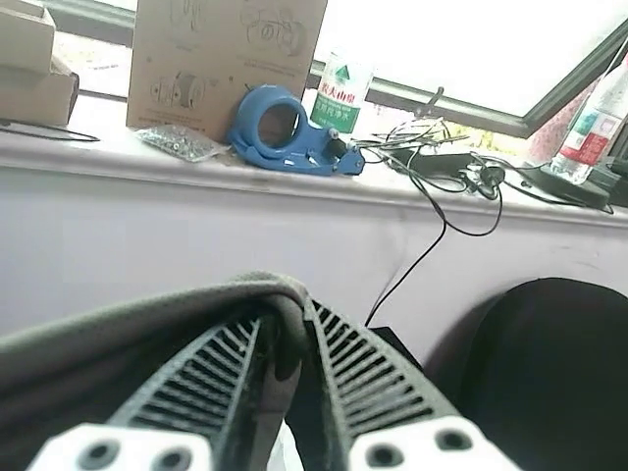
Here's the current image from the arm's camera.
Prompt: am i right that the blue tape dispenser at x=289, y=132 is further from camera than point x=153, y=395
Reply YES or NO.
Response: YES

Prompt: Order point x=545, y=435 and the cardboard box at x=227, y=64 by distance to the camera: which is closest?
Response: The cardboard box at x=227, y=64 is nearer the lens.

Prompt: So how far away from us is point x=80, y=243 in this picture? A rough figure will do.
Response: I'd say 0.46 m.

Prompt: How far from the camera would you say point x=63, y=206 is? A rough figure will do.
Response: Depth: 0.43 m.

Prompt: What's the distance to point x=255, y=140 from the camera position? A rough figure will do.
Response: It's about 0.46 m away.

Prompt: closer one? point x=431, y=433 / point x=82, y=190
Response: Should be point x=431, y=433.

Prompt: How far apart, point to point, are the blue tape dispenser at x=289, y=132 and point x=431, y=433? A rough figure will do.
Response: Best guess: 0.45 m.

Prompt: how far apart the cardboard box at x=227, y=64 and point x=153, y=395
A rough figure will do.
Response: Estimated: 0.42 m.

